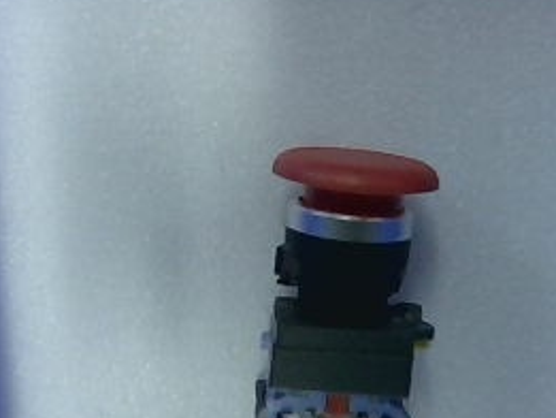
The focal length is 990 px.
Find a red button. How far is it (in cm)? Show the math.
Position in the image: (356, 182)
Edges: (279, 176), (438, 187)
Size in the image = sqrt((438 - 279)^2 + (187 - 176)^2) = 159 px
Actual size ≈ 3.6 cm
Distance from the camera = focal length * actual size / size in the image = 990 * 3.6 / 159 = 22.4 cm
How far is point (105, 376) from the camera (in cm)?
25.6
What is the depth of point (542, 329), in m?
0.26
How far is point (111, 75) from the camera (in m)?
0.24
